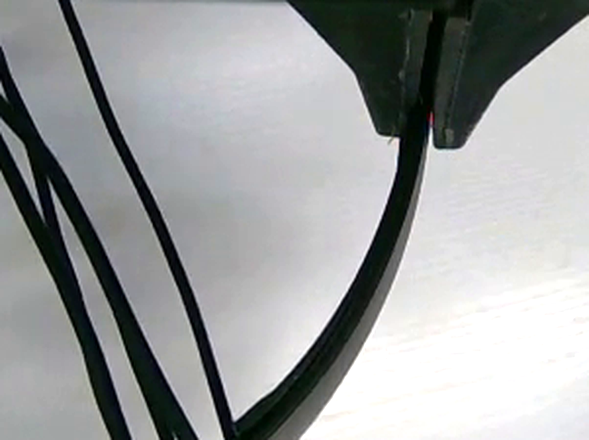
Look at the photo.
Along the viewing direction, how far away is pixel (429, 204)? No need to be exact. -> roughly 316 millimetres
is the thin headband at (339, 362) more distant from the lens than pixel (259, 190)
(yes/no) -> no
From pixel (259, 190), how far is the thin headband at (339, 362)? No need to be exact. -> roughly 202 millimetres
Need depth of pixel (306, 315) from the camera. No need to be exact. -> roughly 304 millimetres
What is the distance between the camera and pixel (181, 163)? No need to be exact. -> roughly 315 millimetres
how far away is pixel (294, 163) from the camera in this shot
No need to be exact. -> roughly 317 millimetres
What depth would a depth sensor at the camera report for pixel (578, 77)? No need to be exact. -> roughly 331 millimetres
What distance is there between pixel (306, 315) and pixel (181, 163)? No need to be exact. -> roughly 79 millimetres
